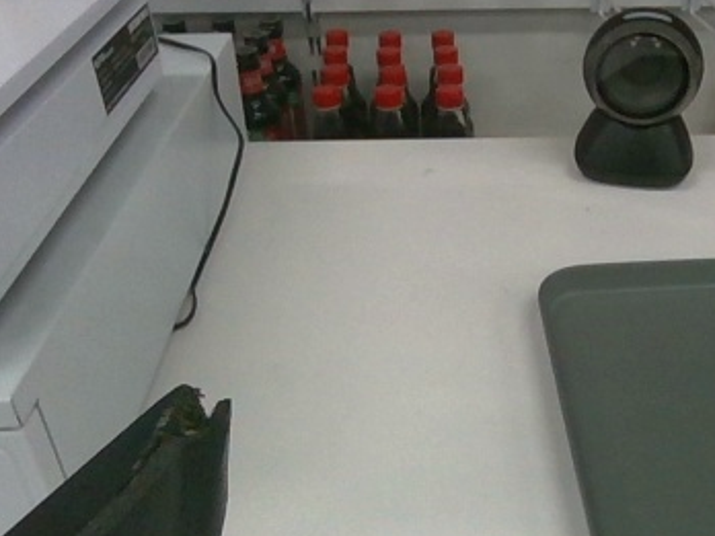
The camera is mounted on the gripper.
What depth would a depth sensor at the camera report for the checkout at (399, 327)? [centimeters] 51.4 cm.
Could you check which is nearer to the camera, the surface at (327, 358) or the surface at (668, 500)? The surface at (668, 500).
Work out how far the surface at (66, 183) is from the camera's viewpoint. [centimeters] 39.9 cm.
What's the camera depth reading for the surface at (257, 74)? [centimeters] 101.5 cm.
How do the surface at (151, 64) and the surface at (490, 489) compare, which is closer to the camera? The surface at (490, 489).
How far does the checkout at (399, 327) sit from the surface at (668, 500)? [centimeters] 19.4 cm.
